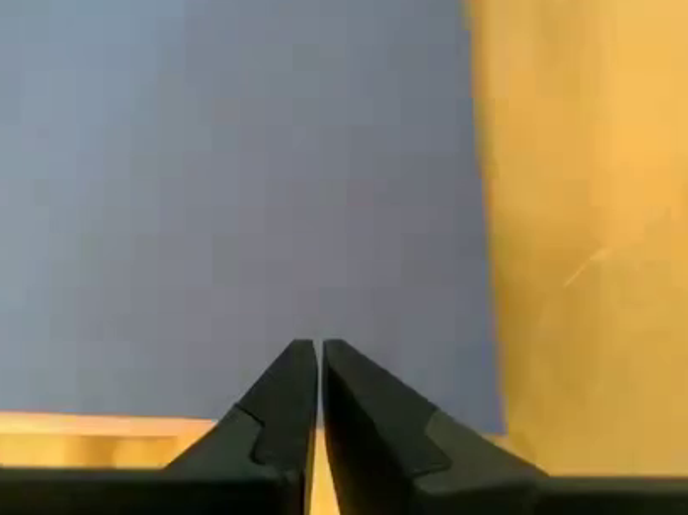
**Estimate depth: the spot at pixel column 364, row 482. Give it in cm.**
About 7.9 cm from the camera.

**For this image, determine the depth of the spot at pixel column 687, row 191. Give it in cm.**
12.9 cm, roughly.

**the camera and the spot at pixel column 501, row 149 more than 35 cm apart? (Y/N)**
N

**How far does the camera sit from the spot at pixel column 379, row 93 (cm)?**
Depth: 15.1 cm.

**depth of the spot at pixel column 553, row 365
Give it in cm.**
13.4 cm or so.

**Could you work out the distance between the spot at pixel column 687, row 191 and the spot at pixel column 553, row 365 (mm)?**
Approximately 47 mm.

